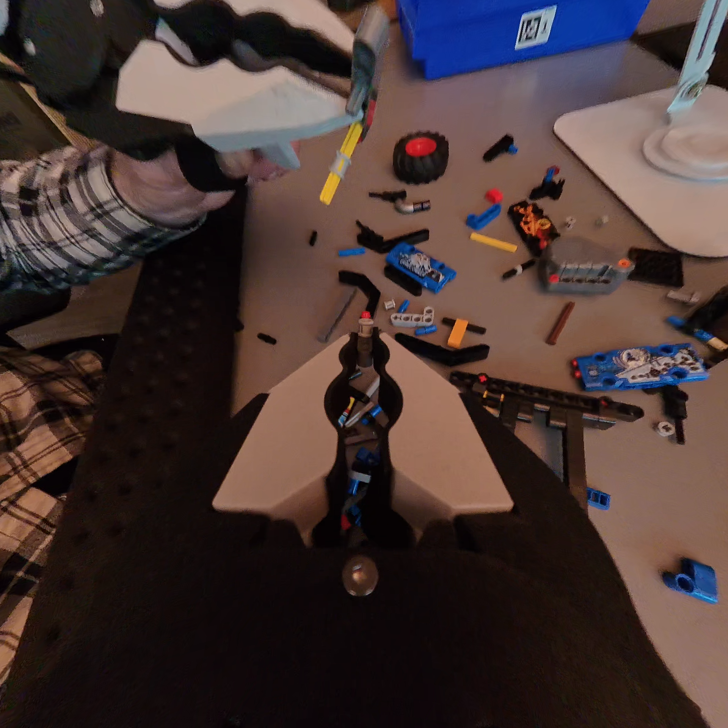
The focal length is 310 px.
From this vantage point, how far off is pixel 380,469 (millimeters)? 174 millimeters.
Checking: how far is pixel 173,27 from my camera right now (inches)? 4.7 inches.
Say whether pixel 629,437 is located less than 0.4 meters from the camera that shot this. Yes.
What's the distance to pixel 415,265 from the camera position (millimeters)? 247 millimeters.
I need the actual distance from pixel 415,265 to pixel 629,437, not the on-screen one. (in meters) 0.179 meters.
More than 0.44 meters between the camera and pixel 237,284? No.
